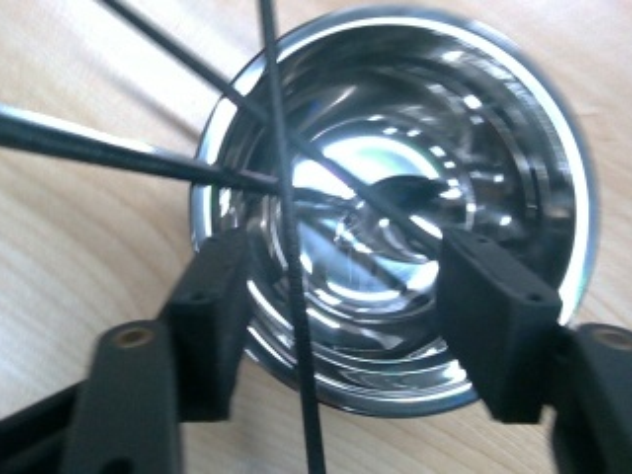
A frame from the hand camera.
Is point (218, 222) in front of the shiny steel bowl @ (522, 149), as seen from the camera?
A. Yes
B. No
=> A
Let me know the depth of point (415, 269).
A. 18 centimeters
B. 37 centimeters
=> A
how far is the shiny steel bowl @ (522, 149) from point (218, 222) in real life
A. 20 centimeters
B. 33 centimeters
C. 57 centimeters
D. 11 centimeters
=> D
How far is point (30, 109) from where the picture was taken?
A. 5 centimeters
B. 12 centimeters
C. 8 centimeters
D. 18 centimeters
=> D
What is the true 3D distance from point (445, 113) to point (111, 129)?
A. 7 centimeters
B. 14 centimeters
=> B
is point (111, 129) closer than 30 centimeters to the camera
A. No
B. Yes
=> B
How much distance separates the camera from point (394, 449)?
A. 13 centimeters
B. 27 centimeters
C. 19 centimeters
D. 9 centimeters
=> C
